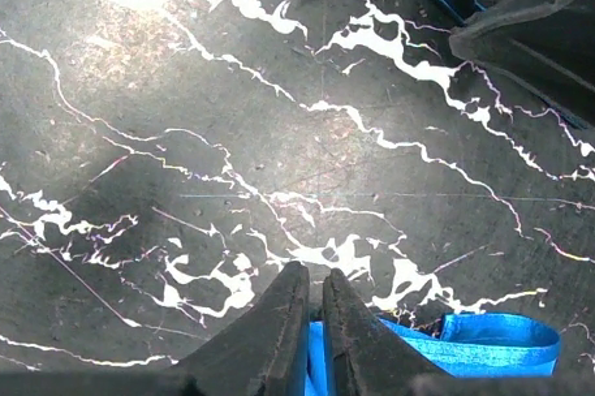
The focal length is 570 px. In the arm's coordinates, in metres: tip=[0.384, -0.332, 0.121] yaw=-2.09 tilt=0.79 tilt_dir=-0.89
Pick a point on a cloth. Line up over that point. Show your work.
Cloth: pixel (475, 351)
Where the gripper would land: (234, 211)
Error right in the image: about 0.102 m
Error up in the image: about -0.065 m
Image right, in the arm's axes = (cos(yaw), sin(yaw)) = (cos(-2.09), sin(-2.09)) = (-0.496, -0.868)
Image up, in the arm's axes = (-sin(yaw), cos(yaw)) = (0.868, -0.496)
Move = error right * image right + error up * image up = 0.102 * (-0.496, -0.868) + (-0.065) * (0.868, -0.496) = (-0.107, -0.056) m
New position = tip + move = (0.384, -0.332) + (-0.107, -0.056) = (0.277, -0.388) m
Length of the move = sqrt((-0.107)^2 + (-0.056)^2) = 0.121 m
Already lined up (within 0.02 m)? 0.121 >= 0.02, so no
